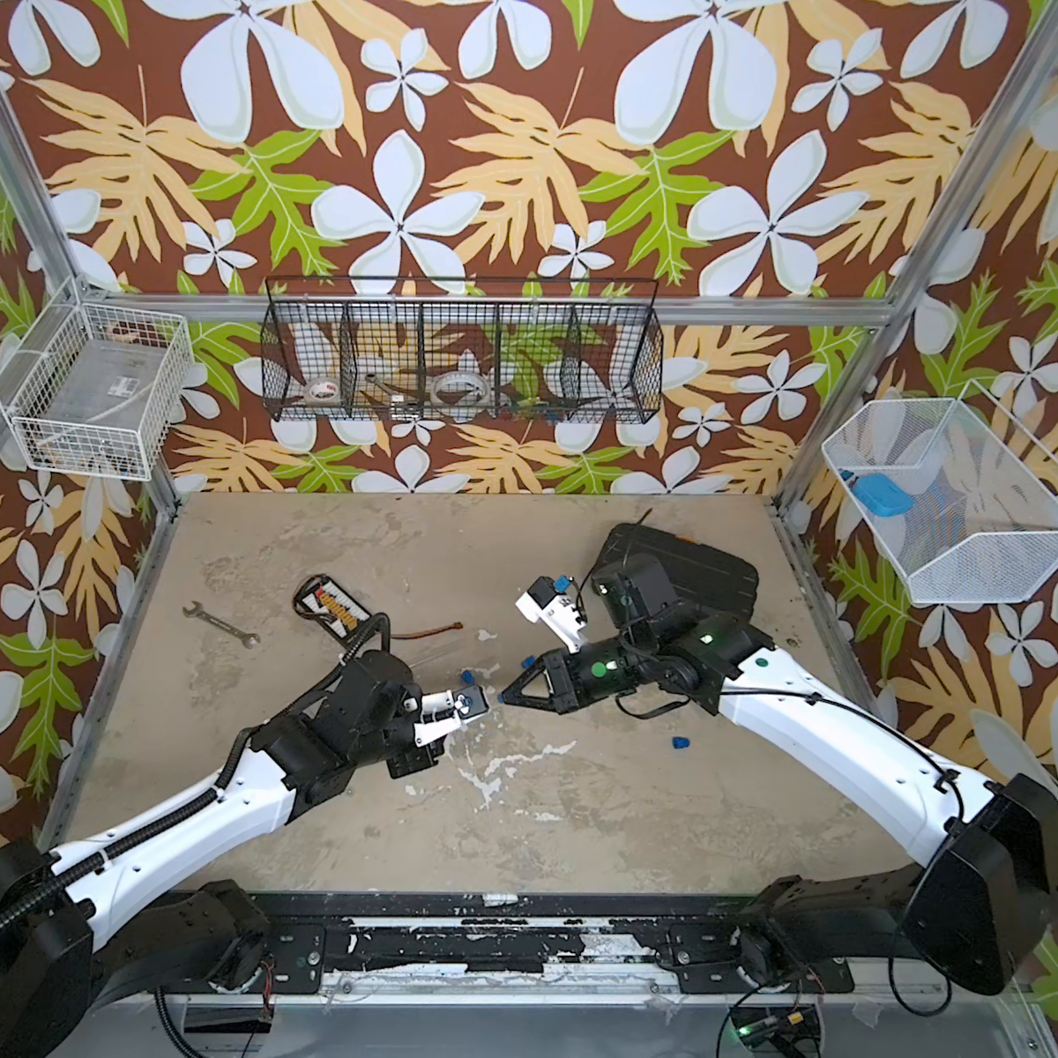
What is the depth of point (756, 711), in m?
0.526
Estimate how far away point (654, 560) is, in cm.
62.4
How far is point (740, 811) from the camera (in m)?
0.868
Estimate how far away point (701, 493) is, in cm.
126.6
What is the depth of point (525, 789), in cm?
88.6
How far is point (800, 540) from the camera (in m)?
1.233
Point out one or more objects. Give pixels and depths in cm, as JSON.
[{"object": "black battery charging board", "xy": [319, 596], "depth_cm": 106.2}, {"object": "silver open-end wrench", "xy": [249, 639], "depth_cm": 102.9}]
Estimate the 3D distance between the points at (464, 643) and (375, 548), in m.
0.250
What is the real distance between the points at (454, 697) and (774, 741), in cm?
30.4
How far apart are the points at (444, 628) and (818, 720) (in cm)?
61.7
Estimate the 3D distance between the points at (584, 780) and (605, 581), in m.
0.386
